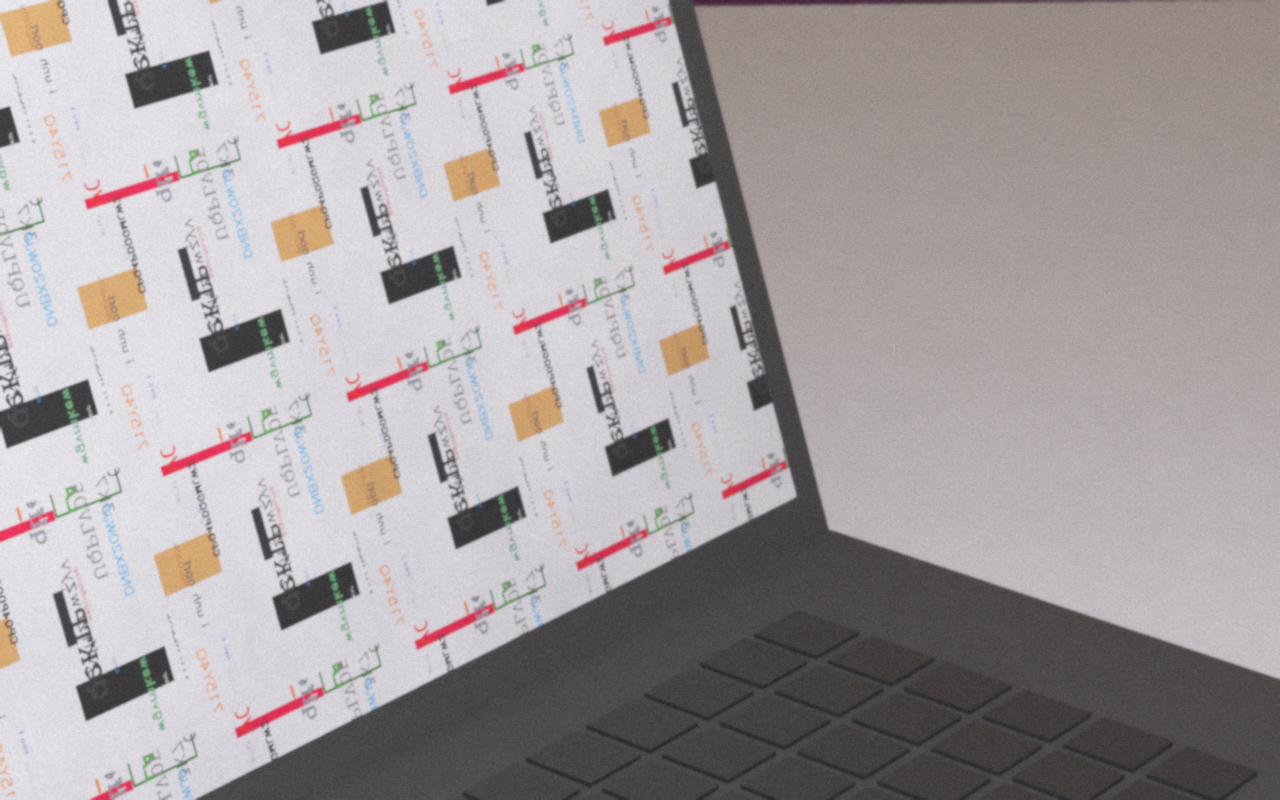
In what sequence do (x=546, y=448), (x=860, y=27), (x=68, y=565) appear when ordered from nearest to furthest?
(x=68, y=565) < (x=546, y=448) < (x=860, y=27)

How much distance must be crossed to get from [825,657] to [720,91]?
0.451 meters

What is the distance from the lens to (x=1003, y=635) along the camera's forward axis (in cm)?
75.6

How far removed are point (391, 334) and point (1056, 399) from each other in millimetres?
264

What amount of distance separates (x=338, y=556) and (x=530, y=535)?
55 mm

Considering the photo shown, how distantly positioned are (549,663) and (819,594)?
0.232 feet

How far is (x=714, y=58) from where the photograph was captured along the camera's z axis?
120.2 cm

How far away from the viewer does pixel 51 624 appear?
635 millimetres

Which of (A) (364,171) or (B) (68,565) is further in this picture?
(A) (364,171)

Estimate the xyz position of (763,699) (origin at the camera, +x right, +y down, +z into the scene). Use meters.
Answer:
(0.025, 0.061, 0.721)

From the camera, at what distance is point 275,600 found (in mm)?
676

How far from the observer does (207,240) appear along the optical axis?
0.673m

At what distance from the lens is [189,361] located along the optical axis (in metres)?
0.666

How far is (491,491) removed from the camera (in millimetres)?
724

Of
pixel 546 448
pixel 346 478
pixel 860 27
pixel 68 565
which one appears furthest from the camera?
pixel 860 27

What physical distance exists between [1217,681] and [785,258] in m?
0.302

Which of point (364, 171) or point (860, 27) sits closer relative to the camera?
point (364, 171)

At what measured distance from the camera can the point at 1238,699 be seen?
2.402ft

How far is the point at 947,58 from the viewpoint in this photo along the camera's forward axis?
1213 millimetres

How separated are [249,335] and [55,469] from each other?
0.182ft

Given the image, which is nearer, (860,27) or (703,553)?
(703,553)

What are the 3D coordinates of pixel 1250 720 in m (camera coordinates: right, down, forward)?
(0.124, 0.065, 0.723)

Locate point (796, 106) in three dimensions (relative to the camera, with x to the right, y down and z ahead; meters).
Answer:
(0.051, -0.095, 1.153)
